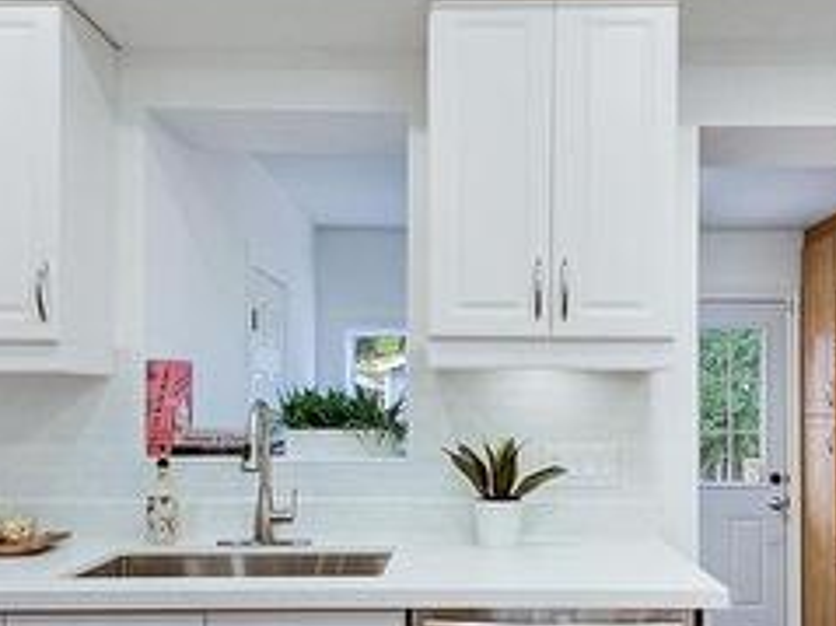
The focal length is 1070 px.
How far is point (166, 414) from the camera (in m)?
3.084
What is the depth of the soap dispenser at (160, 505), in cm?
288.5
